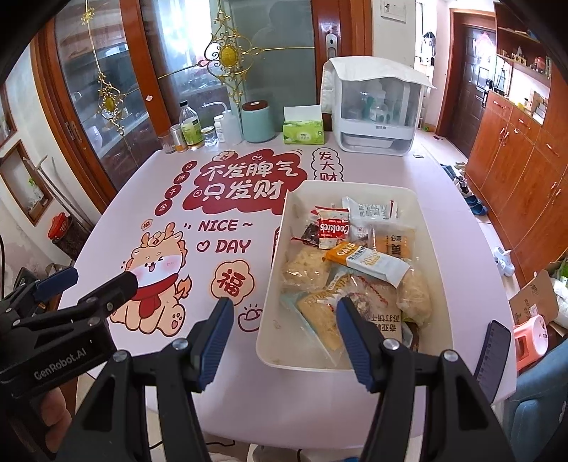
<question>What's the distance to pixel column 285, row 352 from the camera position? Answer in a sentence.</question>
<answer>Along the camera's viewing axis, pixel column 285, row 352 is 28.5 centimeters out.</answer>
<question>In terms of depth, which comes first from the camera: pixel column 430, row 119 or pixel column 381, row 129? Answer in a sentence.</question>
<answer>The nearer to the camera, of pixel column 430, row 119 and pixel column 381, row 129, is pixel column 381, row 129.</answer>
<question>Say whether pixel column 394, row 141 is located less than 80 centimeters from the camera that shot this. Answer yes or no.</question>
<answer>yes</answer>
<question>Tell me how far into the scene pixel column 308, row 118 sits, measured from the camera. Answer in a sentence.</question>
<answer>In camera coordinates, pixel column 308, row 118 has a depth of 61.0 centimeters.</answer>
<question>Would you say pixel column 323, row 422 lies more than 10 centimeters from where the camera is? Answer yes or no.</question>
<answer>yes</answer>
